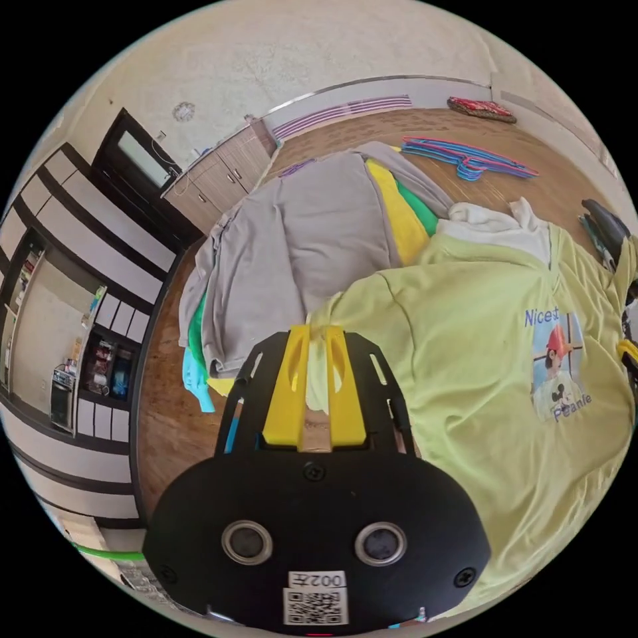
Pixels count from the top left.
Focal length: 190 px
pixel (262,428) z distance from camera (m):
0.06
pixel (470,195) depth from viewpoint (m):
0.28
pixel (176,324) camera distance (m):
1.52
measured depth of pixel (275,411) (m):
0.07
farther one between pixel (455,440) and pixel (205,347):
pixel (205,347)
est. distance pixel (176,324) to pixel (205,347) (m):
1.76
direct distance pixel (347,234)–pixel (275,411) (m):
0.29
